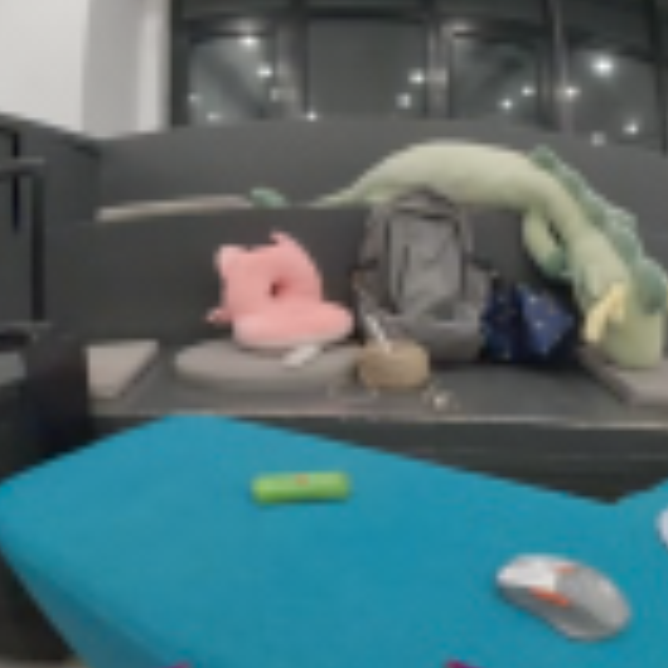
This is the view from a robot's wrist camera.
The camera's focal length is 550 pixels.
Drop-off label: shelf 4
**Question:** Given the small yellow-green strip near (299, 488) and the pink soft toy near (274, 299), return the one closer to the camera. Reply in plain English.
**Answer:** Between the small yellow-green strip near (299, 488) and the pink soft toy near (274, 299), the one that comes first in depth is the small yellow-green strip.

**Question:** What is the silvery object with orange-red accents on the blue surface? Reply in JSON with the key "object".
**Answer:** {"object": "computer mouse"}

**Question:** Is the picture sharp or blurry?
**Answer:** Blurry

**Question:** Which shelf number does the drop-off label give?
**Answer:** The drop-off label gives shelf 4.

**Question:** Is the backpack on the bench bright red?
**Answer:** No, it's grey.

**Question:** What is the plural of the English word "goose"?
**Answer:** Geese

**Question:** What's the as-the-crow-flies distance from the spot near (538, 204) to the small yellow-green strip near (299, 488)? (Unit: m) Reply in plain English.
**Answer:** The vector from the spot near (538, 204) to the small yellow-green strip near (299, 488) has a length of 1.11 meters.

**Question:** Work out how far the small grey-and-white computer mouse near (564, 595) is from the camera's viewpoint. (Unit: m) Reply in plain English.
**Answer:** The small grey-and-white computer mouse near (564, 595) sits 0.38 meters from the camera.

